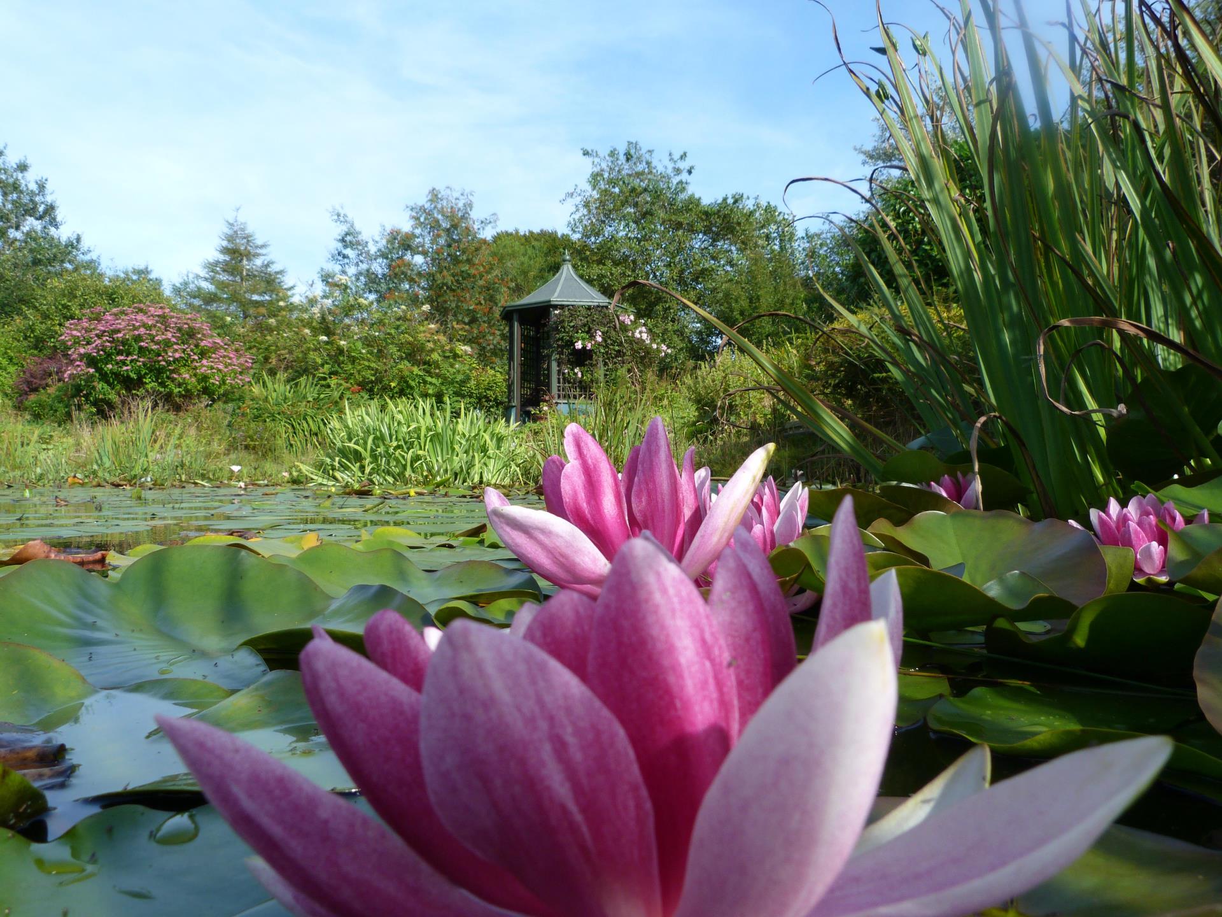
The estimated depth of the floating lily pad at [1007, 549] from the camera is 22.8 inches.
